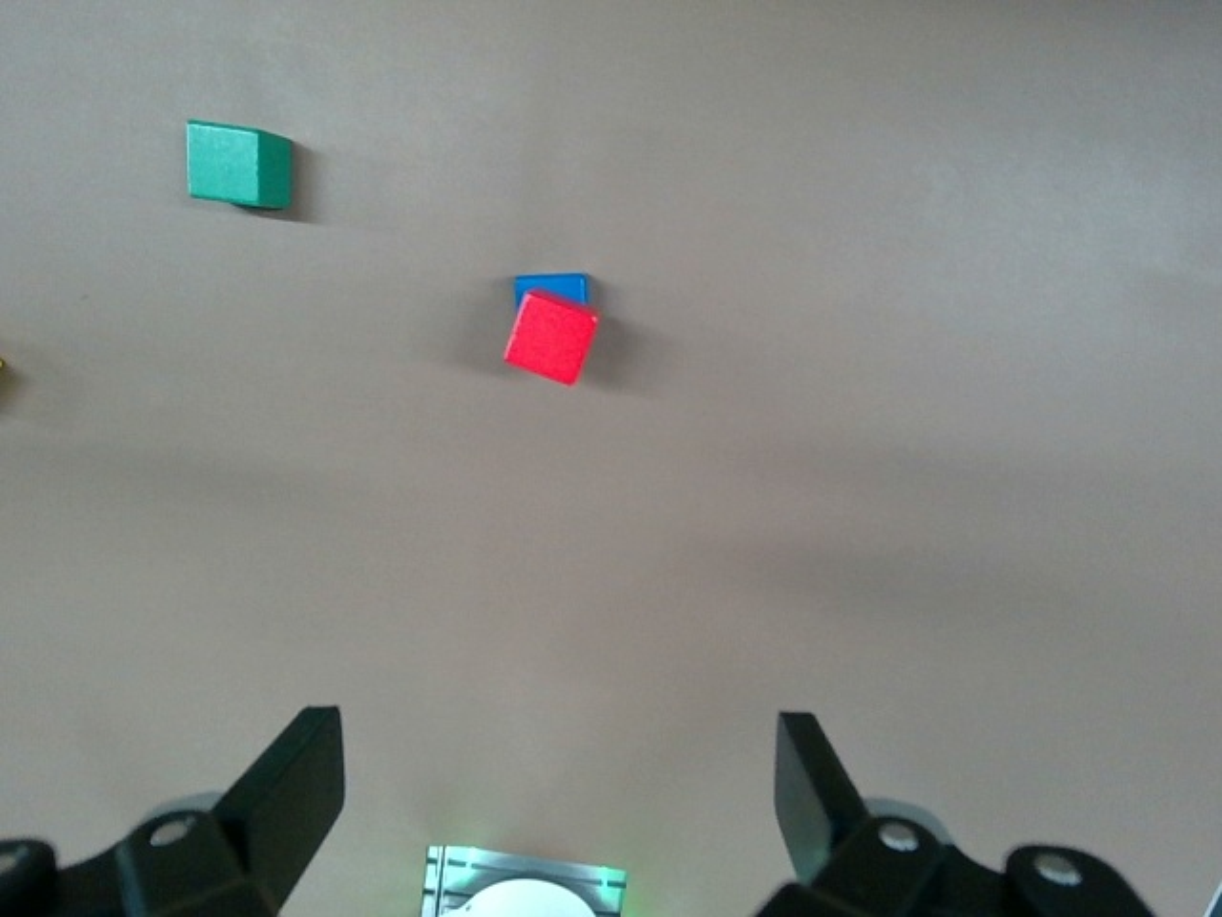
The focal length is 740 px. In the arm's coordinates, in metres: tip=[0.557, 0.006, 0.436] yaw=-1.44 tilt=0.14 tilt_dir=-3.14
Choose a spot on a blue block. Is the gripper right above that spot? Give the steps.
Blue block: pixel (566, 285)
Going straight down, the gripper lands at: (605, 398)
Error right in the image ≈ -0.026 m
Error up in the image ≈ 0.089 m
Image right, in the arm's axes = (cos(yaw), sin(yaw)) = (cos(-1.44), sin(-1.44)) = (0.130, -0.991)
Image up, in the arm's axes = (-sin(yaw), cos(yaw)) = (0.991, 0.130)
Move = error right × image right + error up × image up = -0.026 × (0.130, -0.991) + 0.089 × (0.991, 0.130) = (0.085, 0.037) m
New position = tip + move = (0.557, 0.006) + (0.085, 0.037) = (0.642, 0.043) m
Length of the move = √(0.085² + 0.037²) = 0.093 m
Lined up (within 0.02 m)? 0.093 ≥ 0.02, so no
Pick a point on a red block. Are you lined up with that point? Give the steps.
Red block: pixel (554, 329)
Going straight down, the gripper lands at: (605, 398)
Error right in the image ≈ -0.030 m
Error up in the image ≈ 0.062 m
Image right, in the arm's axes = (cos(yaw), sin(yaw)) = (cos(-1.44), sin(-1.44)) = (0.130, -0.991)
Image up, in the arm's axes = (-sin(yaw), cos(yaw)) = (0.991, 0.130)
Move = error right × image right + error up × image up = -0.030 × (0.130, -0.991) + 0.062 × (0.991, 0.130) = (0.058, 0.038) m
New position = tip + move = (0.557, 0.006) + (0.058, 0.038) = (0.615, 0.044) m
Length of the move = √(0.058² + 0.038²) = 0.069 m
Lined up (within 0.02 m)? 0.069 ≥ 0.02, so no
